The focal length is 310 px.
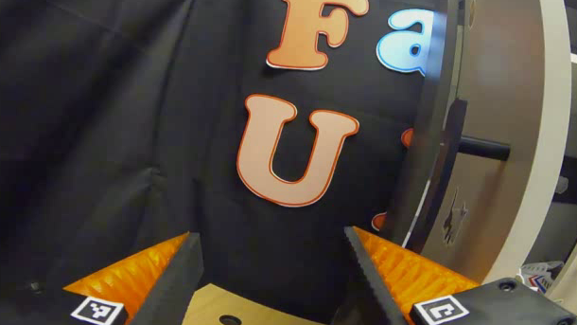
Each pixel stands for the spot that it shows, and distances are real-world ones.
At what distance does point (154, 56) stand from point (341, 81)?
1.615ft

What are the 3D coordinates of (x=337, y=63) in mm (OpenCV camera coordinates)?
(129, -285, 731)

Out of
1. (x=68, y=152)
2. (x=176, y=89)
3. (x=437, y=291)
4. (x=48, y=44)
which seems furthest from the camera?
(x=176, y=89)

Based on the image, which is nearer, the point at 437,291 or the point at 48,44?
the point at 437,291

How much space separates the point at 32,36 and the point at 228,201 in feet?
2.199

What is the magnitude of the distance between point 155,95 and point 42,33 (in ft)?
1.221

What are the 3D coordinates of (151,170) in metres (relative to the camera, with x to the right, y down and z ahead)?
(-0.366, 0.037, 0.765)

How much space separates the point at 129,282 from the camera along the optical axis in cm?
9.9

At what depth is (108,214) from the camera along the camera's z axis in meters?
0.679

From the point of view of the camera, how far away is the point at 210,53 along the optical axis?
77.5cm

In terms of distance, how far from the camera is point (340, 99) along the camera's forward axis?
0.727m

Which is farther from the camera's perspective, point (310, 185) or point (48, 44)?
point (310, 185)

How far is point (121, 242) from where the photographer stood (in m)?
0.724

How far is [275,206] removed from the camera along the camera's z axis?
794 mm

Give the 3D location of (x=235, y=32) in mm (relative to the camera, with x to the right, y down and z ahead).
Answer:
(-157, -425, 798)

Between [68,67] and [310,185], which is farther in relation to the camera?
[310,185]

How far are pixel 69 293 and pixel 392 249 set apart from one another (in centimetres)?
13.4

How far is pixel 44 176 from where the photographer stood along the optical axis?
1.560ft

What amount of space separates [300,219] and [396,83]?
0.456 metres

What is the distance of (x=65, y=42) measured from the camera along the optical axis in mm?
414

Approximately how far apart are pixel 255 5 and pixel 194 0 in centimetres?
19.4

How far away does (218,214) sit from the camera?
0.861 meters

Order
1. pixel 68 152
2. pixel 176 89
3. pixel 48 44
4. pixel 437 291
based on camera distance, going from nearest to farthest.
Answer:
pixel 437 291 < pixel 48 44 < pixel 68 152 < pixel 176 89
